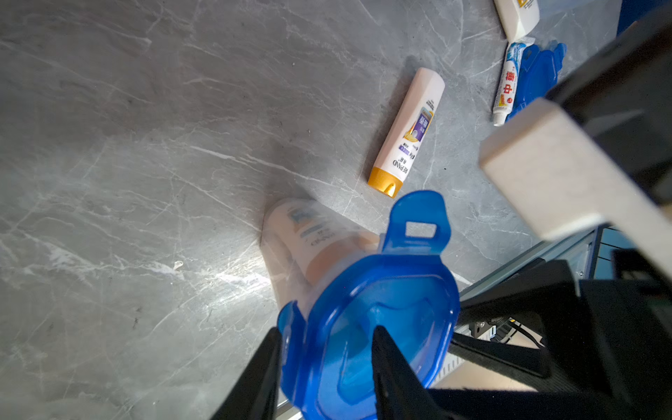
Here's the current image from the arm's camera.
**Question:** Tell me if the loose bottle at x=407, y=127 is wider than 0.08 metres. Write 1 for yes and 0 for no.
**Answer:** 0

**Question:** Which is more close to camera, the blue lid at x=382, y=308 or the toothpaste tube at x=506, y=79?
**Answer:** The blue lid

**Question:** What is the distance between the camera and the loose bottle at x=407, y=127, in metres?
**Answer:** Roughly 0.227 metres

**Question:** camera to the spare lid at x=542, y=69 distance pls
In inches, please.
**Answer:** Roughly 12.4 inches

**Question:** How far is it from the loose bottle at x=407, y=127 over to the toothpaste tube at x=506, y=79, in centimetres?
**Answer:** Roughly 17.6 centimetres

